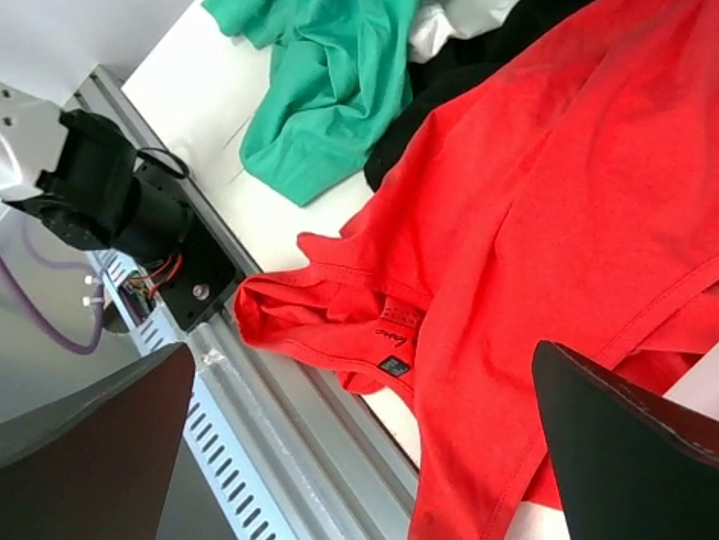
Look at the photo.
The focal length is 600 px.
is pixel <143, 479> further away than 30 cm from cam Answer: No
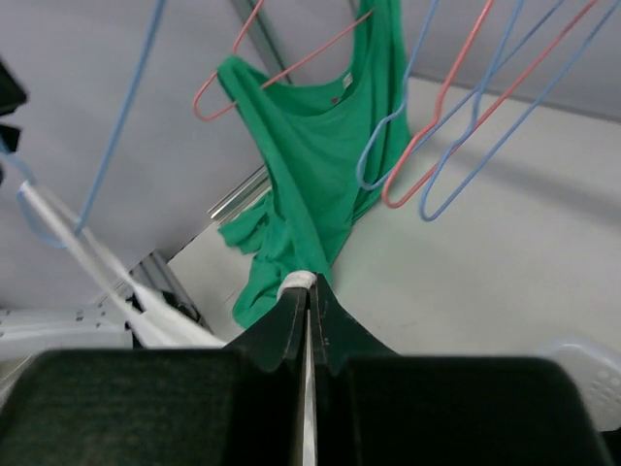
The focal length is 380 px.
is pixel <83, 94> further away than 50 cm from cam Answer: Yes
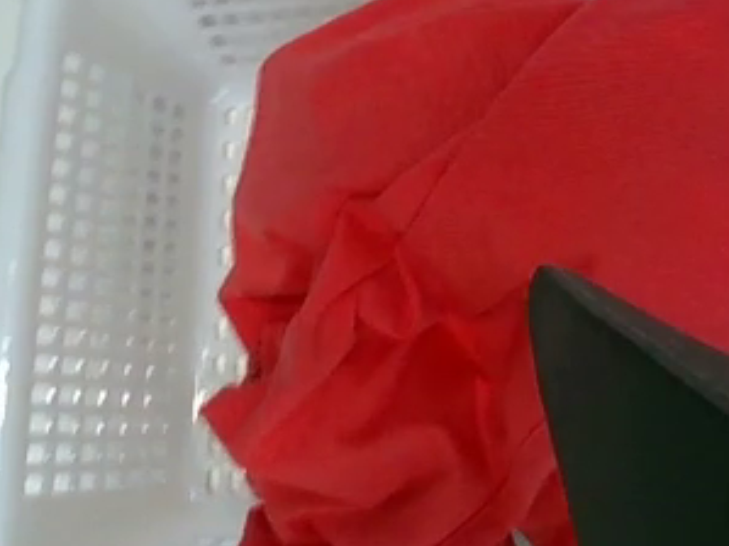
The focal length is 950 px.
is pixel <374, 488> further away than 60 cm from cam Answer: No
